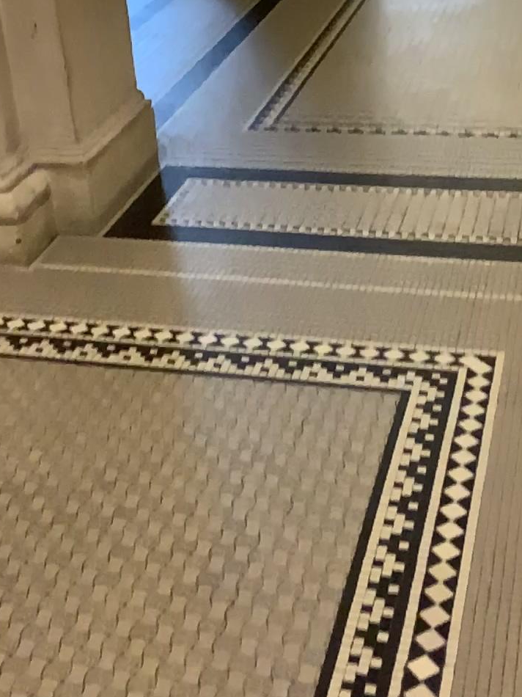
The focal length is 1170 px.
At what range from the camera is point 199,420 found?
8.91 ft

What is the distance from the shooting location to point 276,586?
222 cm

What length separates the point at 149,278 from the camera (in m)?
3.35

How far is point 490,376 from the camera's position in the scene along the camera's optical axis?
2.78 meters

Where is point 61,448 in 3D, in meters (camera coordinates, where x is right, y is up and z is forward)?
(-0.45, -0.23, 2.66)

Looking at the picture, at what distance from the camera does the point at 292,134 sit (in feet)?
14.0

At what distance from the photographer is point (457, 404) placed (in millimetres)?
2693

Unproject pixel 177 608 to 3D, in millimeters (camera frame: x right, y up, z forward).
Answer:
(-155, -482, 2181)

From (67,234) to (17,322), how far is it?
1.84ft

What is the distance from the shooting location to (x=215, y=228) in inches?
143

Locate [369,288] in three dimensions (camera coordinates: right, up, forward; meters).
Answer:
(0.30, 0.16, 3.20)

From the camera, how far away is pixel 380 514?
2.38 metres

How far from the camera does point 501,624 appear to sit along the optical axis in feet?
6.84
